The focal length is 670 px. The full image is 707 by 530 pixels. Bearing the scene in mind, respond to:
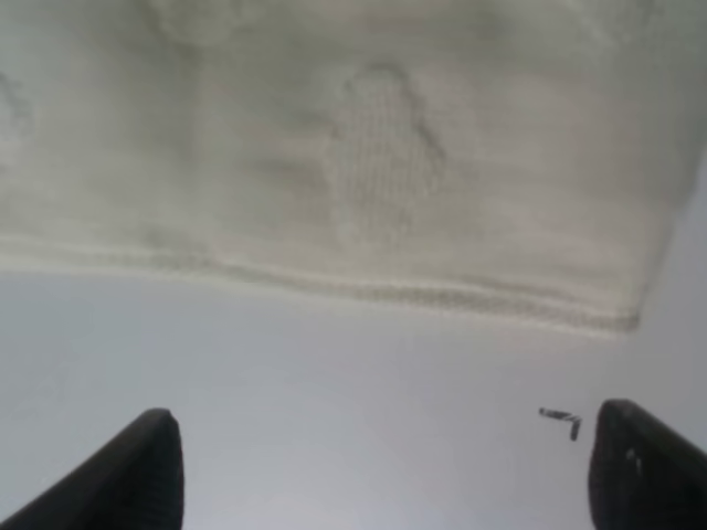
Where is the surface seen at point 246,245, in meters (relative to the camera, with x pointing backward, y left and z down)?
(-0.162, 0.027, -0.006)

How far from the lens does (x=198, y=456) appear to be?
180mm

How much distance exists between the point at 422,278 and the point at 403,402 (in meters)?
0.035

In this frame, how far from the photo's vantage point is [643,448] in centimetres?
10.2

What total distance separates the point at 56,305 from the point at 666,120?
0.150m

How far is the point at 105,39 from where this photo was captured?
14.6cm

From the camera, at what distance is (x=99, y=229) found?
0.159 metres

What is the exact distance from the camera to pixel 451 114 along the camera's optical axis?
0.153 meters

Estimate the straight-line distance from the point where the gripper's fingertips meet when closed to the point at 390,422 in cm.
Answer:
5.6

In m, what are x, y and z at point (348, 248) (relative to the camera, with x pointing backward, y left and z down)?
(-0.163, 0.003, -0.005)

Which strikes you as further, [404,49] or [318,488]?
[318,488]

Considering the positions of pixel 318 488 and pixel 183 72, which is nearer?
pixel 183 72

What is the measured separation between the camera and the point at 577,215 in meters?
0.160

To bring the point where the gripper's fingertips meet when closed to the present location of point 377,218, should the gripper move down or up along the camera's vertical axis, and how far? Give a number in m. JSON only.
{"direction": "up", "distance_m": 0.042}

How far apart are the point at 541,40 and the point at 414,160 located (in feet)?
0.123

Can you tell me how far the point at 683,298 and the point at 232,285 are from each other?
0.113 m

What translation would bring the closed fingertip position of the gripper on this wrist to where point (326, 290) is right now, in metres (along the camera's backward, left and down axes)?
(-0.043, 0.012, -0.025)

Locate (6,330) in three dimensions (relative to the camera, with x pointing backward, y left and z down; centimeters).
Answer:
(-16.7, 8.7, 1.5)

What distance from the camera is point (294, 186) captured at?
0.157 m

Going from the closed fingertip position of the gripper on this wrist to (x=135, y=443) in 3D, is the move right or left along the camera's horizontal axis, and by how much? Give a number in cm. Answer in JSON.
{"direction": "left", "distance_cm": 3.8}

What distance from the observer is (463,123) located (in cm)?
15.4

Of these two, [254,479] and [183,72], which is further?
[254,479]

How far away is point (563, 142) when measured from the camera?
0.155m

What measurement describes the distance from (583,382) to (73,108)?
142mm

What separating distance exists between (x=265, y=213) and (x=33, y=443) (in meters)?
0.088
